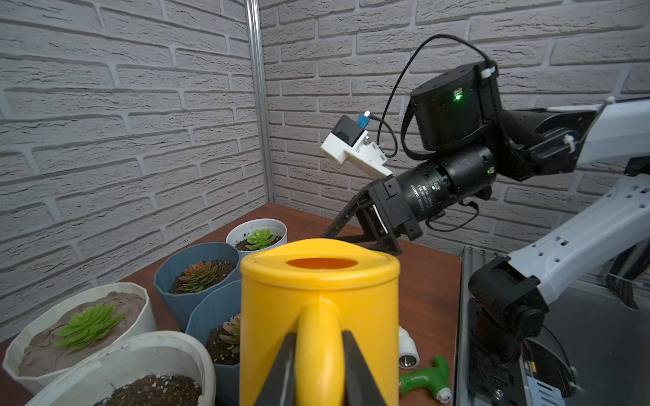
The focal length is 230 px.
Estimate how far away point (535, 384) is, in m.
0.33
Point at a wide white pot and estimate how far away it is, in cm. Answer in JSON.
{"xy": [274, 224], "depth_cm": 52.9}
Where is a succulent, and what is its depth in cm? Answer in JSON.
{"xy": [91, 324], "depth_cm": 29.6}
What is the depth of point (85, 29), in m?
0.45
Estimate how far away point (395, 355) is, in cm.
9.5
